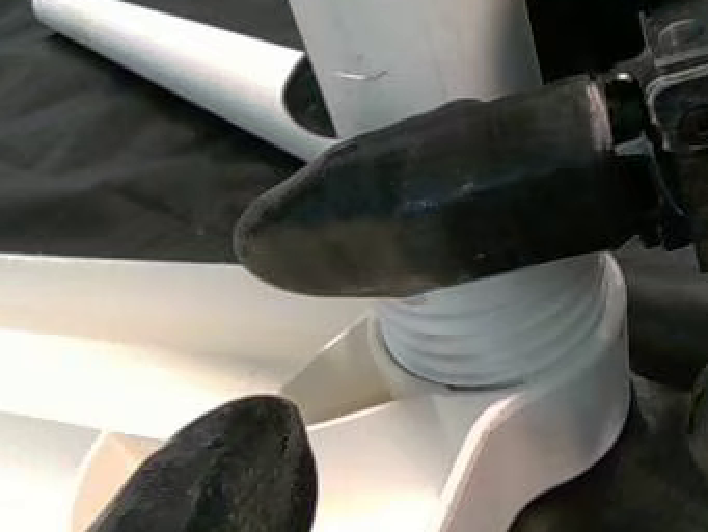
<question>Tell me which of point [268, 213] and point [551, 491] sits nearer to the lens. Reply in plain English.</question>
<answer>Between point [268, 213] and point [551, 491], the lens is nearest to point [268, 213].</answer>
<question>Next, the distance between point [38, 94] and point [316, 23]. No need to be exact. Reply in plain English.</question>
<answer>A string stretched from point [38, 94] to point [316, 23] would measure 30 centimetres.</answer>
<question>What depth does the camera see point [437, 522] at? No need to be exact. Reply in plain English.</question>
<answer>The range from the camera to point [437, 522] is 14 centimetres.</answer>
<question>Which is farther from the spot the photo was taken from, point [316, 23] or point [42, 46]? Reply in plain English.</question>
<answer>Of point [316, 23] and point [42, 46], the one farther from the camera is point [42, 46].</answer>
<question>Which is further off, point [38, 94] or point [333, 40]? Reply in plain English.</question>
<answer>Comparing point [38, 94] with point [333, 40], the object at greater depth is point [38, 94].</answer>
